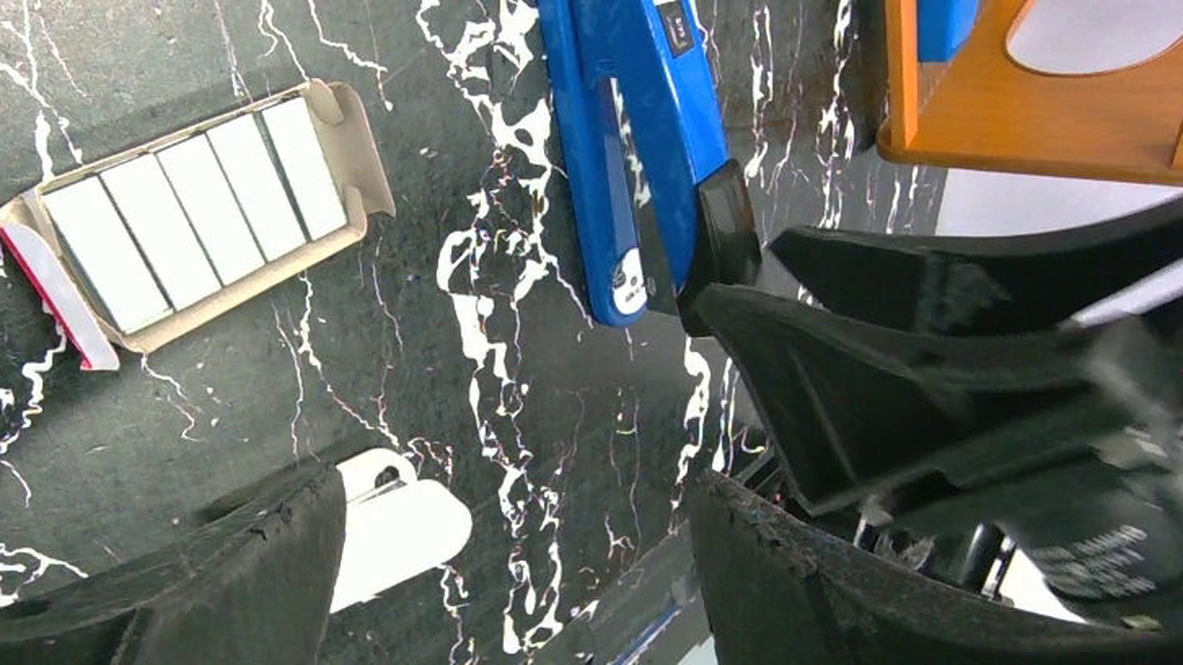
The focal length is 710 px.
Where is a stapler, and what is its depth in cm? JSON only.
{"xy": [623, 44], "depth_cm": 22.1}
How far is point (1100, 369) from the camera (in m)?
0.14
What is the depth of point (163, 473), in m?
0.19
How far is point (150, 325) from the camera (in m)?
0.17
